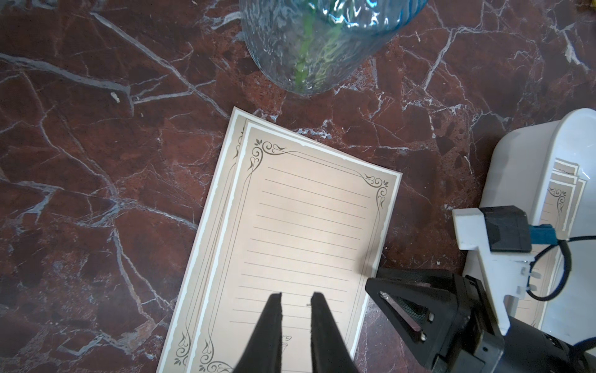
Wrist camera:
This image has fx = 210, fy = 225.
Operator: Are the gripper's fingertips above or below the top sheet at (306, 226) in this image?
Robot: The gripper's fingertips appear below the top sheet at (306, 226) in the image.
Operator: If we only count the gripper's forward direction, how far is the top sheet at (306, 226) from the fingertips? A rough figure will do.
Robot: 12 centimetres ahead.
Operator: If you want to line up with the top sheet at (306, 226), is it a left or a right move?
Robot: Right, I think.
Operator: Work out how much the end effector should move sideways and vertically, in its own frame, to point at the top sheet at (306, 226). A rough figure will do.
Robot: You'd move 1 centimetre to the right and 5 centimetres down.
